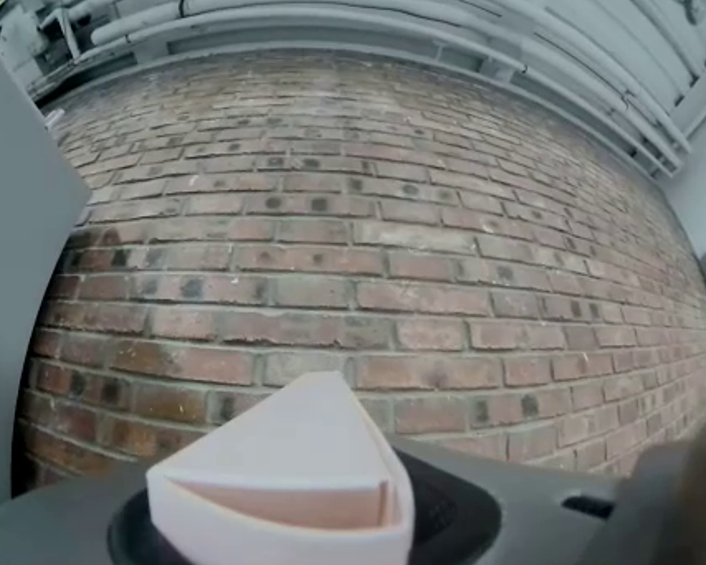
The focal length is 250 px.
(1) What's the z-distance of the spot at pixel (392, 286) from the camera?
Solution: 39.6 centimetres
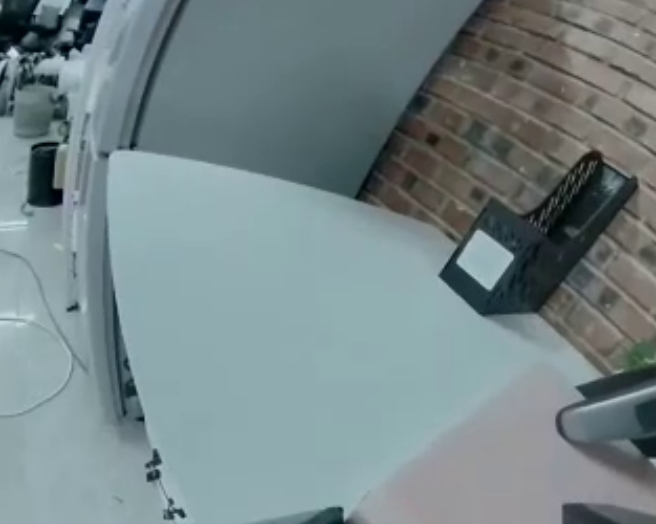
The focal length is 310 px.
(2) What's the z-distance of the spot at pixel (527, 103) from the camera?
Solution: 57.3 centimetres
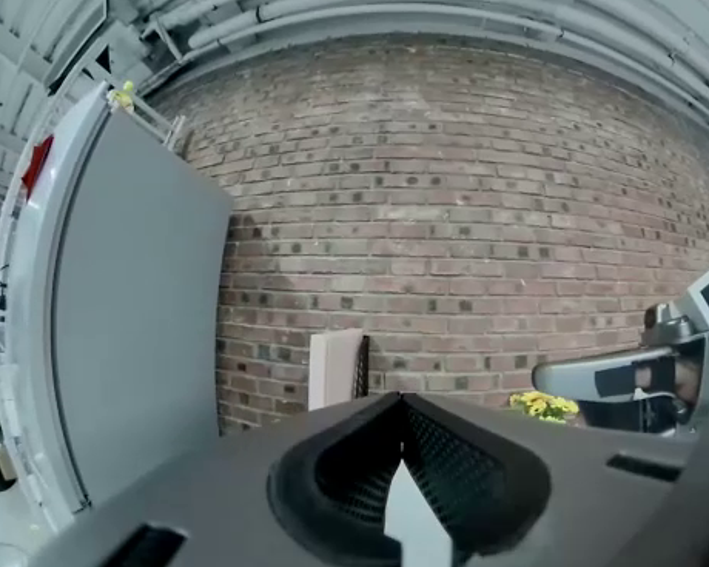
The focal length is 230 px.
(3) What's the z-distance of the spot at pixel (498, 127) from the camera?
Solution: 67.2 centimetres
